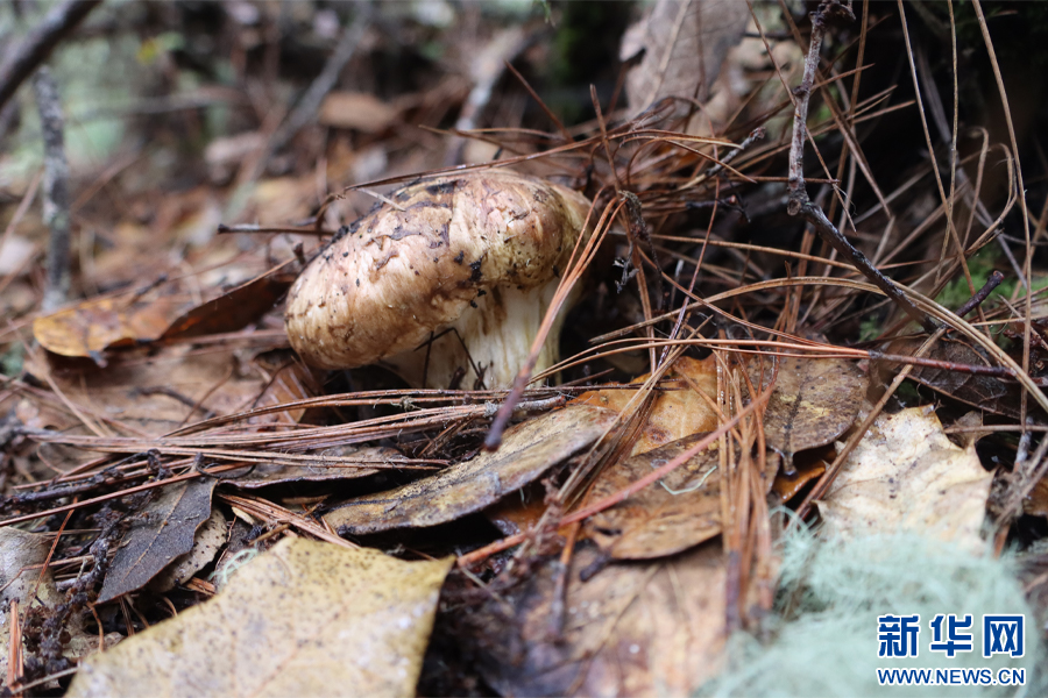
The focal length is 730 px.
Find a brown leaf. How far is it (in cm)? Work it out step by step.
Location: (478, 475)
Edge pixels: (340, 531), (615, 417)
Apparent span = √((615 - 340)² + (531 - 417)²) = 298 px
Physical span ≈ 6.8 cm
Distance from the camera = focal length · physical span / apparent span = 730 · 6.8 / 298 = 16.7 cm
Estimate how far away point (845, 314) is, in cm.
21.0
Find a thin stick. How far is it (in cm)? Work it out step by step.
Location: (54, 190)
Edge pixels: (44, 66), (58, 306)
Apparent span = √((58 - 44)² + (306 - 66)²) = 240 px
Physical span ≈ 9.7 cm
Distance from the camera = focal length · physical span / apparent span = 730 · 9.7 / 240 = 29.5 cm
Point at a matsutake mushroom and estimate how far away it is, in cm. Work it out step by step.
Location: (441, 282)
Edge pixels: (290, 337), (583, 223)
Apparent span = √((583 - 290)² + (337 - 223)²) = 314 px
Physical span ≈ 8.1 cm
Distance from the camera = focal length · physical span / apparent span = 730 · 8.1 / 314 = 18.8 cm
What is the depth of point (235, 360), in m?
0.256
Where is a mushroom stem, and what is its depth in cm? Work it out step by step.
Location: (487, 341)
Edge pixels: (403, 378), (578, 294)
Apparent span = √((578 - 403)² + (378 - 294)²) = 194 px
Physical span ≈ 5.6 cm
Distance from the camera = focal length · physical span / apparent span = 730 · 5.6 / 194 = 21.1 cm
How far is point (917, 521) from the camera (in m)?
0.146
